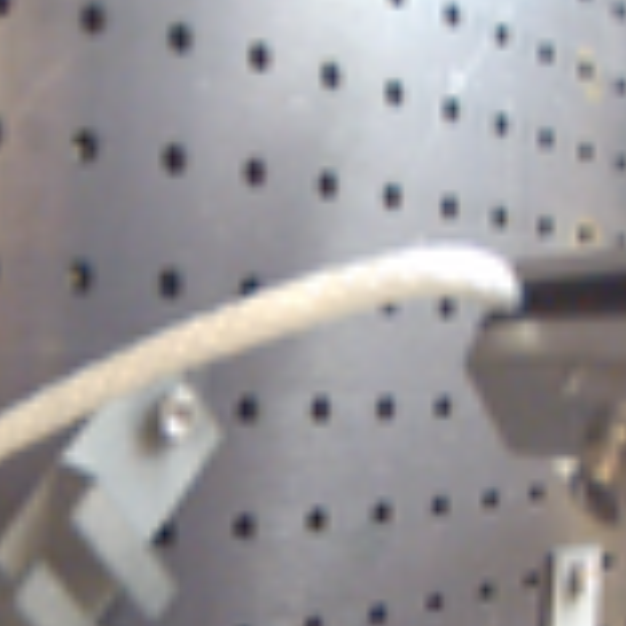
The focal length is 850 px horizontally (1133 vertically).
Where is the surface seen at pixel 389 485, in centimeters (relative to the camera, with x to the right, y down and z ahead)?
(2.4, 4.0, 26.0)

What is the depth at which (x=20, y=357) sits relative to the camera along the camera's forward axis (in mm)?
194

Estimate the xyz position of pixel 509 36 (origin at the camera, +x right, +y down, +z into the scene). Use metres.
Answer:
(0.070, -0.075, 0.291)

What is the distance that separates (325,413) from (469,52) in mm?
106

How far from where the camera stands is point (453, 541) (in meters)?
0.276

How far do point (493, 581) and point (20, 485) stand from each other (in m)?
0.170

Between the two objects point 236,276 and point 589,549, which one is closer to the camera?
point 236,276

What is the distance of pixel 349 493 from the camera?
25.1cm

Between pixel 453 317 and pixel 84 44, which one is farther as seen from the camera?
pixel 453 317

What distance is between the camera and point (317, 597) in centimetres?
24.4

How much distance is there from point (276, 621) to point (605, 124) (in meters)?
0.199

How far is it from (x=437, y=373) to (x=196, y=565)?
9.4 centimetres

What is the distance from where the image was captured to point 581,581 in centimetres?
31.0

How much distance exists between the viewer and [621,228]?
33.1 centimetres

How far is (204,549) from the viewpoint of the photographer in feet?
0.731

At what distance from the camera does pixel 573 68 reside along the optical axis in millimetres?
312

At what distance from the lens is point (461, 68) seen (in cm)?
27.6

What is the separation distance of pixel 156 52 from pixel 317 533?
0.112 meters

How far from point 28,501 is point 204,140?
0.276 ft

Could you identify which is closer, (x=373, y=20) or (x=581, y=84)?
(x=373, y=20)

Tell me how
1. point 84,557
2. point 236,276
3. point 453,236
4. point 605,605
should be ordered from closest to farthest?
1. point 84,557
2. point 236,276
3. point 453,236
4. point 605,605

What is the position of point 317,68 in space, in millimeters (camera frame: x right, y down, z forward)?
(1, -54, 243)

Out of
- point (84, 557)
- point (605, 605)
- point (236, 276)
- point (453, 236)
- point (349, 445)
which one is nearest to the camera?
point (84, 557)
